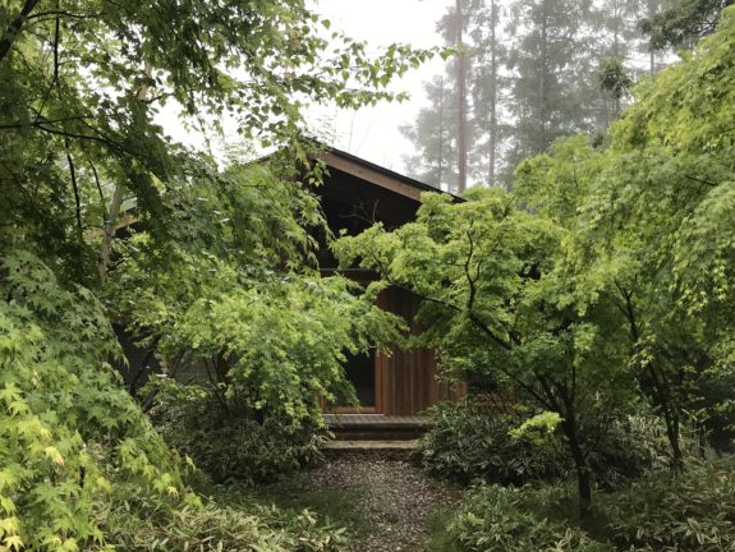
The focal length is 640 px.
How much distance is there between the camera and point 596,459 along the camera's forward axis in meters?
9.36

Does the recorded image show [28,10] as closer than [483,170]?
Yes

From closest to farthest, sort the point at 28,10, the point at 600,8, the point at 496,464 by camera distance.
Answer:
the point at 28,10
the point at 496,464
the point at 600,8

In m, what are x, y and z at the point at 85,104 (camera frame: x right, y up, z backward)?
(-1.99, 1.21, -4.40)

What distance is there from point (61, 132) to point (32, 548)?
2693 millimetres

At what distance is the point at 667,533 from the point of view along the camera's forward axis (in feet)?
22.5

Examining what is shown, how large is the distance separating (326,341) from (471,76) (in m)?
26.9

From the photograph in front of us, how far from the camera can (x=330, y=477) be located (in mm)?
9320

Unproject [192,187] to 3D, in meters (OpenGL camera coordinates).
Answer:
(-1.17, 0.59, -4.21)

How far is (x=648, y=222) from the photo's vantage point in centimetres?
522

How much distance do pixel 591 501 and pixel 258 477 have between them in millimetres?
4366

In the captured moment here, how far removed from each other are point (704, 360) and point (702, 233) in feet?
29.2

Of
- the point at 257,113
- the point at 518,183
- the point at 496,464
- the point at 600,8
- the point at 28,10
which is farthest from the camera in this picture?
the point at 600,8

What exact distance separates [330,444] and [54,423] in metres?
8.39

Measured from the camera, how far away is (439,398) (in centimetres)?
1202

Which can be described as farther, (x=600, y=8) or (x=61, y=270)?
(x=600, y=8)

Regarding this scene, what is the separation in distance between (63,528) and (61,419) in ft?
1.65

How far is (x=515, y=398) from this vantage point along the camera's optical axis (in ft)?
36.4

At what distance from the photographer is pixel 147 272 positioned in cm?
489

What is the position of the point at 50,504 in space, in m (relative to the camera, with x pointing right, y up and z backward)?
(-1.14, -0.82, -2.19)

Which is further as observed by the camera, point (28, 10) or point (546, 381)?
point (546, 381)

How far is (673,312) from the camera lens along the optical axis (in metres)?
5.17

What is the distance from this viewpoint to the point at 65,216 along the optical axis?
14.3ft
